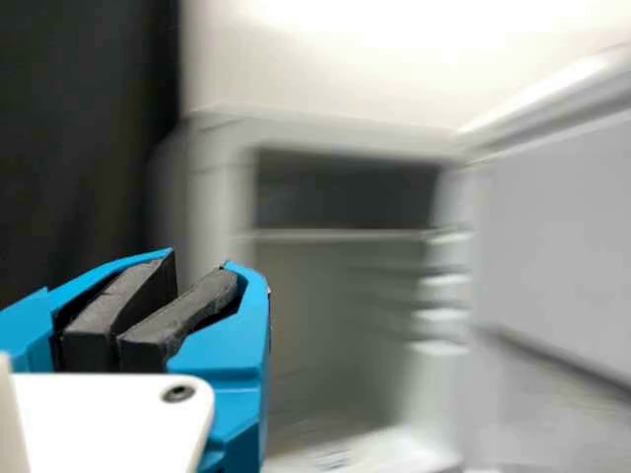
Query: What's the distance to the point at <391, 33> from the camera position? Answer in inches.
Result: approx. 21.7 in
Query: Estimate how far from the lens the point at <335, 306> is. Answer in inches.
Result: approx. 17.7 in
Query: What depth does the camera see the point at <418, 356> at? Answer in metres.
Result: approx. 0.431 m
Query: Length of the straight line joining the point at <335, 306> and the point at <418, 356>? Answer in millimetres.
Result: approx. 93 mm
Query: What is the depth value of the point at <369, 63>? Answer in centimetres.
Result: approx. 55.1 cm
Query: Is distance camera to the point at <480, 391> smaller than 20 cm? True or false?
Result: false
